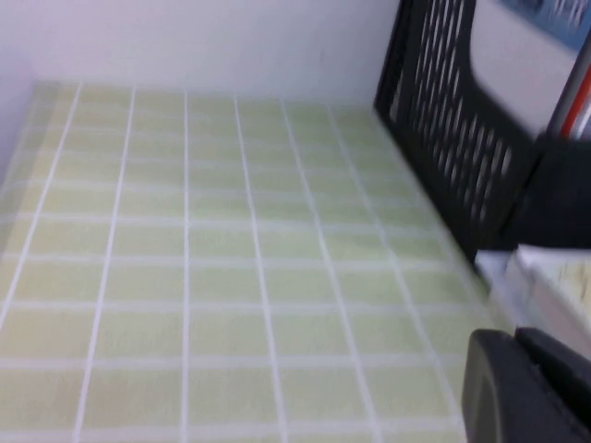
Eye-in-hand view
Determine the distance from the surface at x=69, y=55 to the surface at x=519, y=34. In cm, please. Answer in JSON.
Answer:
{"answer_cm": 41.1}
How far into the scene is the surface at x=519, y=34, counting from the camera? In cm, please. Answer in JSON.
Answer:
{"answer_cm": 38.6}
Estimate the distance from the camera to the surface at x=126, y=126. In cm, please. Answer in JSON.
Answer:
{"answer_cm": 51.2}
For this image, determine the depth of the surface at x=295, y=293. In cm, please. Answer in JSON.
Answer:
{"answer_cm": 37.6}
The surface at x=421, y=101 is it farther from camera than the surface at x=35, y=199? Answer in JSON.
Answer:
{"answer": true}
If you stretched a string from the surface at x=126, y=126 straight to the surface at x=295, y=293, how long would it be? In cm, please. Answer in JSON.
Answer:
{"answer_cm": 24.6}
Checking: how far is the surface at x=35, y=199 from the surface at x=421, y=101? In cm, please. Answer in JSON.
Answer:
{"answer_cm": 34.4}
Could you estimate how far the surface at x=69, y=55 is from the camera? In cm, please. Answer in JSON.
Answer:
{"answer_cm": 55.4}
